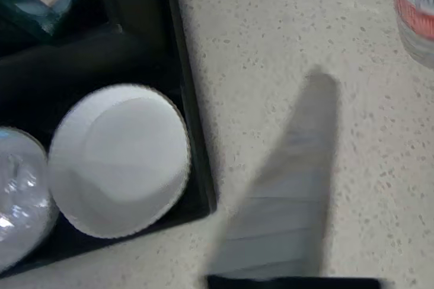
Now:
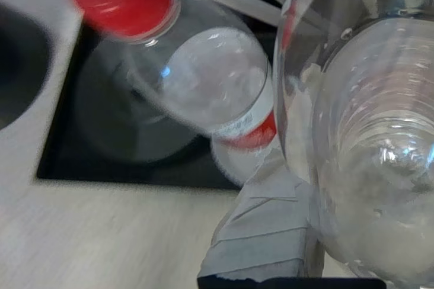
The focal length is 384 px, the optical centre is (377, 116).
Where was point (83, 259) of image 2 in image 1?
out of view
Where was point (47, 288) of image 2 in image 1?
out of view
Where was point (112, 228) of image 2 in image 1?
out of view
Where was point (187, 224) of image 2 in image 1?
out of view
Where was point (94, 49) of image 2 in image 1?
out of view
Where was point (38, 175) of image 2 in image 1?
out of view
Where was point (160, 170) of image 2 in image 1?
out of view
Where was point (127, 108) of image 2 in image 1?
out of view
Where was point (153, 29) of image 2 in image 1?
out of view
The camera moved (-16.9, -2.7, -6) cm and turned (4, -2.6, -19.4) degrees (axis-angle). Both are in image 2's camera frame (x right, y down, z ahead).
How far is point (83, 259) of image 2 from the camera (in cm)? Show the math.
Match in image 1: out of view, so can't triangulate
Depth by eye ≈ 33.6 cm
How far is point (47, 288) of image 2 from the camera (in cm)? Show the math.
Match in image 1: out of view, so can't triangulate
Depth by eye ≈ 33.1 cm
